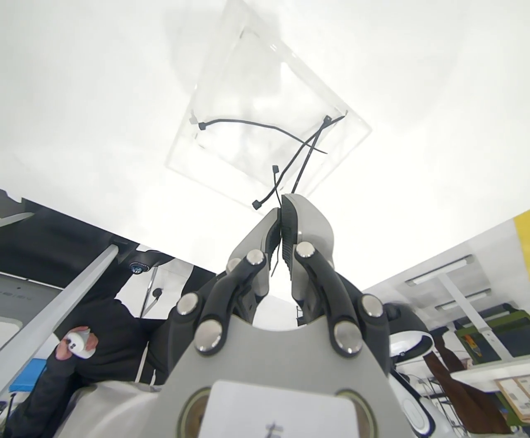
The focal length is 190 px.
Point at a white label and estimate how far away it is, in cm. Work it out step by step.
Location: (238, 410)
Opposite edges: (206, 409), (354, 409)
Apparent span = 354 - 206 = 148 px
Actual span ≈ 3.4 cm
Distance from the camera = focal length * actual span / apparent span = 190 * 3.4 / 148 = 4.4 cm
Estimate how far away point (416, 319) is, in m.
1.677
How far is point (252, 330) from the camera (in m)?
0.060
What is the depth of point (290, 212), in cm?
11.2
